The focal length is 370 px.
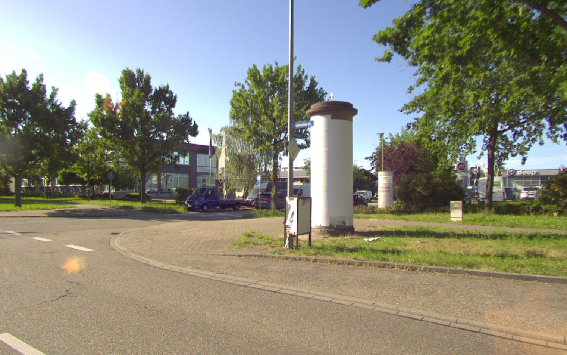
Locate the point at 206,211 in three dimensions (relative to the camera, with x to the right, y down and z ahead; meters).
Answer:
(-6.48, 2.75, 30.67)

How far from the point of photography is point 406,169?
109 feet

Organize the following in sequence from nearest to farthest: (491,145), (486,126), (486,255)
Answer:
(486,255) → (486,126) → (491,145)

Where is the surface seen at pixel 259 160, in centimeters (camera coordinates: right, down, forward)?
(-286, -190, 4375)

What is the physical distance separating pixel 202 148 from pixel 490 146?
50095mm

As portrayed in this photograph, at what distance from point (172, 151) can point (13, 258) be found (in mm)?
28896

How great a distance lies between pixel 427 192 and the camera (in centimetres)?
1897

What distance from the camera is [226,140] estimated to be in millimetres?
46651

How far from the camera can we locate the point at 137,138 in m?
30.7

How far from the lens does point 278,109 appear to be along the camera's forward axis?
2089 centimetres

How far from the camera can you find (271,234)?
12803mm

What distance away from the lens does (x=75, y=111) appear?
1165 inches

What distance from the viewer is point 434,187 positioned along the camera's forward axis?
64.2 ft

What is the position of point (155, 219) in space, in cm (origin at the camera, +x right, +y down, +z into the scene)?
(-794, 256, 2259)

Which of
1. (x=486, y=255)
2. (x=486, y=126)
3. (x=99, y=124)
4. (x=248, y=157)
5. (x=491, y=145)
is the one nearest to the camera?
(x=486, y=255)

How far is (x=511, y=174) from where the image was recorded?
68171 millimetres

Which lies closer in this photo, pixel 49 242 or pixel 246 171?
pixel 49 242

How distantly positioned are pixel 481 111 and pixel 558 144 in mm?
4019

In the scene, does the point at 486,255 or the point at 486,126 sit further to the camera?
the point at 486,126

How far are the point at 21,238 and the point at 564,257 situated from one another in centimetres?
1587

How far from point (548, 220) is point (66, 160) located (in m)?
30.6

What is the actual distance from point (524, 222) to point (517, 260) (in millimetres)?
8615
